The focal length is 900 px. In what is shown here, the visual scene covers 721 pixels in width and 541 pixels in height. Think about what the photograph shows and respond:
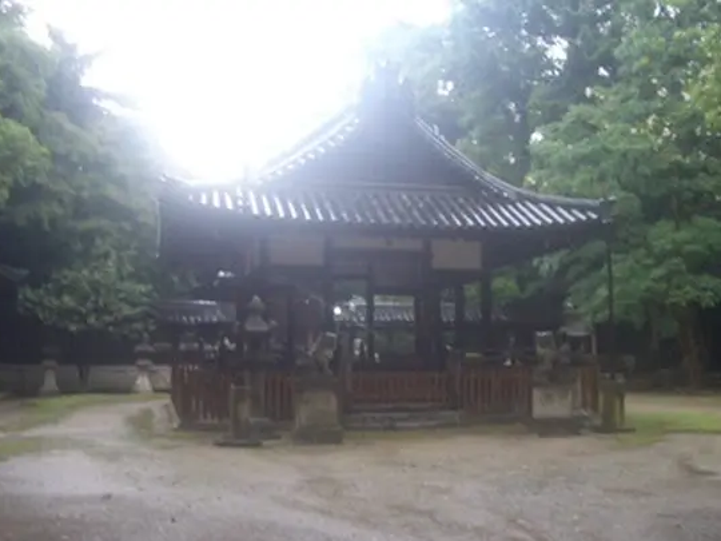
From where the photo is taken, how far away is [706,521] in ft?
25.8

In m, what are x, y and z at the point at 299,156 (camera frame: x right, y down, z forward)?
(-1.18, -2.21, 17.55)

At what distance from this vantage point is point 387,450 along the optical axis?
518 inches

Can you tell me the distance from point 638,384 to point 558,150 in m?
8.82

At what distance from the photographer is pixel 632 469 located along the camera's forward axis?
36.7 feet

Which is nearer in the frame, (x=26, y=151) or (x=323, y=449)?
(x=323, y=449)

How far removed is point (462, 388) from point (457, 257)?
107 inches

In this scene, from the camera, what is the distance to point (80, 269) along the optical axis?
29369mm

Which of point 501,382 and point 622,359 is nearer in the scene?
point 501,382

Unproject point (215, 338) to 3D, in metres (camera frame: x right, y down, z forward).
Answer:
(-3.74, 1.76, 23.25)

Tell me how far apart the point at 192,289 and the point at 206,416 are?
2018 cm

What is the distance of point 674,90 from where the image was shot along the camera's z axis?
85.7ft

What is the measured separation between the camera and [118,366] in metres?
32.3

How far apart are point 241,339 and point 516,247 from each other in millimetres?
6415

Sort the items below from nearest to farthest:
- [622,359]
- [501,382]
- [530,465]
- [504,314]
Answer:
[530,465], [501,382], [504,314], [622,359]

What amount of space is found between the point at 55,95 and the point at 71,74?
3.33 feet

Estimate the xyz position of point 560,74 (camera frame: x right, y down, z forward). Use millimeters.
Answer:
(7033, -6915, 31703)

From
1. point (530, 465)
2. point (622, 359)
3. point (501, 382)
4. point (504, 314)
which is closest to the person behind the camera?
point (530, 465)

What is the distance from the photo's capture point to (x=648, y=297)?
81.3 ft

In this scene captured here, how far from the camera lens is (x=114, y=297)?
2958cm

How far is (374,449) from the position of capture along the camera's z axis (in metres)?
13.3

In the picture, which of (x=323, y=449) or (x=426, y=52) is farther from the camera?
(x=426, y=52)

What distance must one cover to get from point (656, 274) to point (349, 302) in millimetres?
13238
